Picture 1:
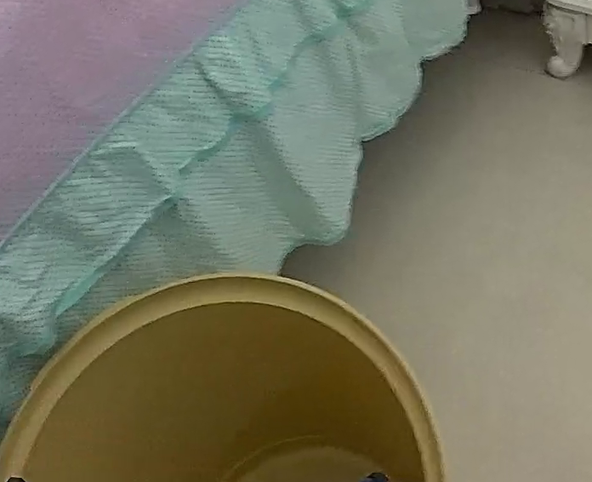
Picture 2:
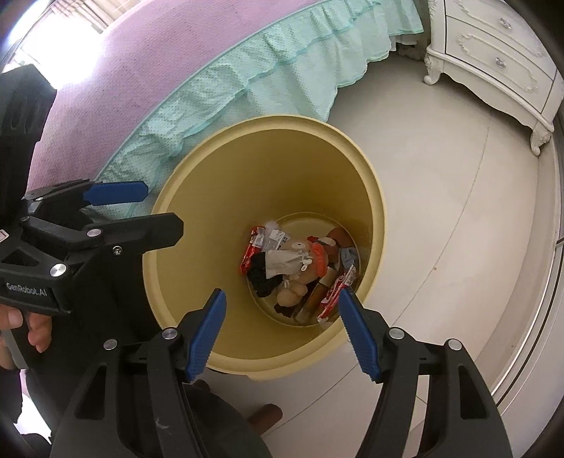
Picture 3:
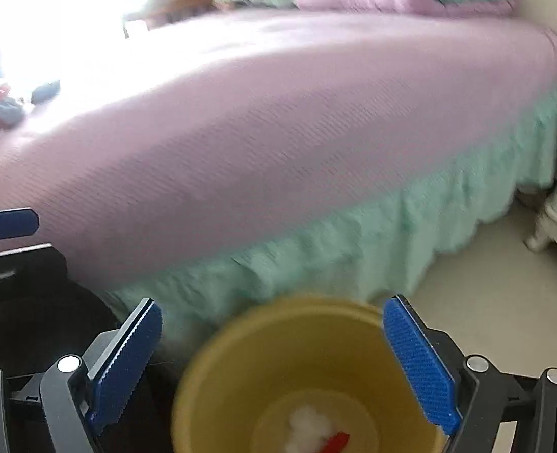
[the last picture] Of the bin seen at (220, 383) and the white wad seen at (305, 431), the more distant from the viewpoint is the white wad.
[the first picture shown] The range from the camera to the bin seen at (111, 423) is 35cm.
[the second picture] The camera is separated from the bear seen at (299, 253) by 37cm.
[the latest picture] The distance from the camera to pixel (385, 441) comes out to 38cm.
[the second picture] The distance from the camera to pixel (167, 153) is 26cm.
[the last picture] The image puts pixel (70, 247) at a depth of 22cm.
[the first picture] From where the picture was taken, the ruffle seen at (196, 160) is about 38cm away.
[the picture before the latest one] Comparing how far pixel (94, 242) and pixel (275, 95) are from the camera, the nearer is pixel (94, 242).
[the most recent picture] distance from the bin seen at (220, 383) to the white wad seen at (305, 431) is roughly 22cm
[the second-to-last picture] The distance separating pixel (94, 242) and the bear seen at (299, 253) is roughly 32cm.
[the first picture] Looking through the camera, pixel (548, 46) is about 76cm away.
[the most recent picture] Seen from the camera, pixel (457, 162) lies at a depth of 41cm.
